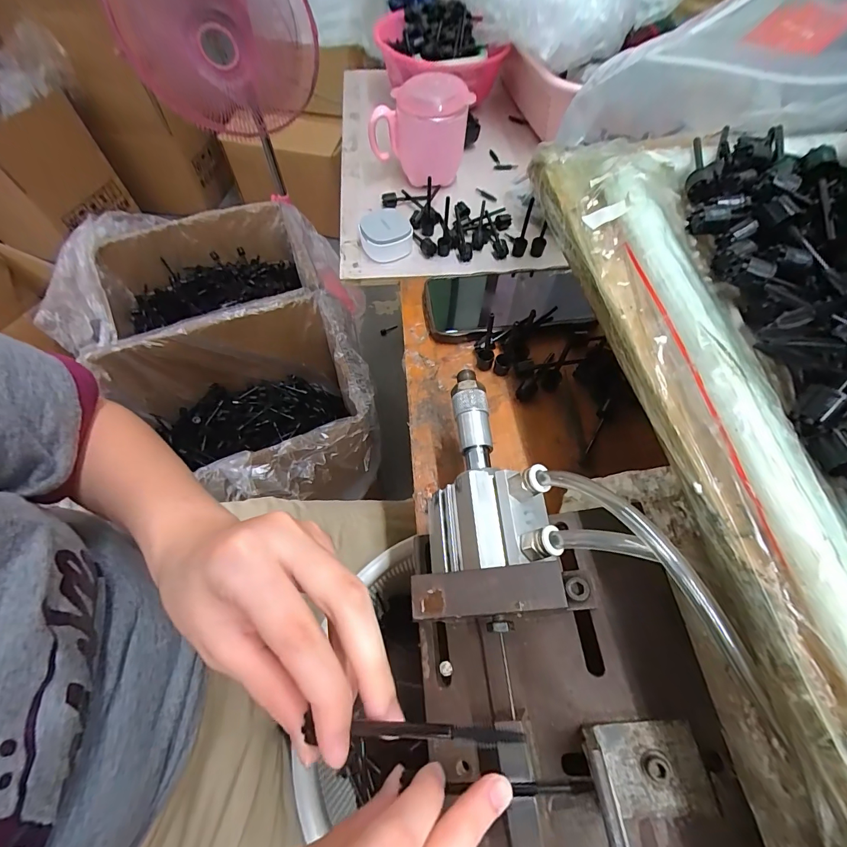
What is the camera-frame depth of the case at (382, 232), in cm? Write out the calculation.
Edges: (386, 208), (386, 263)
Physical size across the line of sight ≈ 6.1 cm
Apparent size = 263 − 208 = 55 px
Focal length ≈ 390 px
Distance from the camera = focal length × physical size ÷ apparent size = 390 × 6.1 ÷ 55 = 43.3 cm
